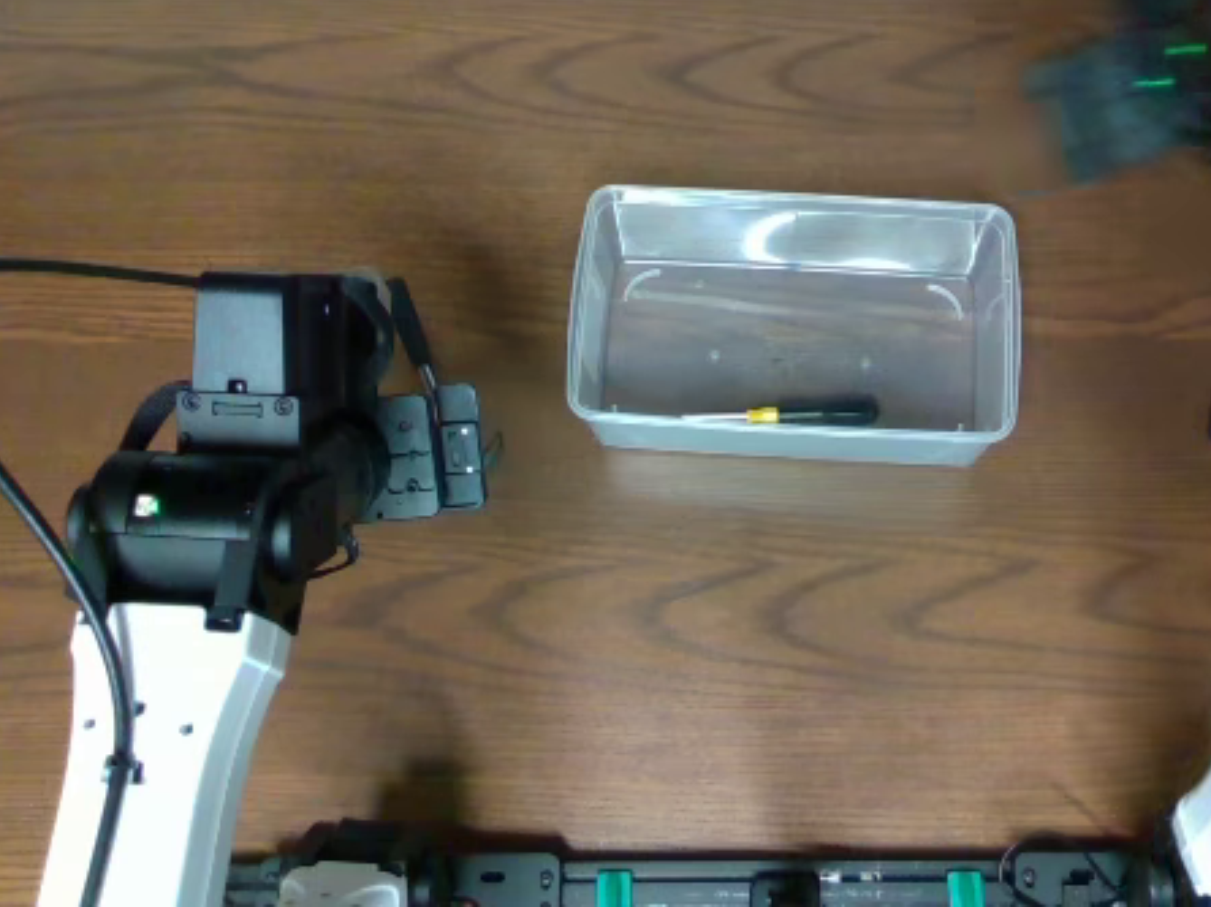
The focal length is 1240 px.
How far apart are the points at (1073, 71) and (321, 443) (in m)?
0.43
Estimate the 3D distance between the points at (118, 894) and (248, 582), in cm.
10.8
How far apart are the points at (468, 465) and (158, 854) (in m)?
0.28
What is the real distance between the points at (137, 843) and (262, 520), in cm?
11.4
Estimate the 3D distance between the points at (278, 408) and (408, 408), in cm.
12.7
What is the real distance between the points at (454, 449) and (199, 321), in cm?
17.7
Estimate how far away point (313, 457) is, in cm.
52.9
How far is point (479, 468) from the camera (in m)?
0.65
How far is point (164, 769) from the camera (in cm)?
42.0
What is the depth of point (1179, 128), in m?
0.62
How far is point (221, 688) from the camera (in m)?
0.43
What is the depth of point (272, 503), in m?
0.46
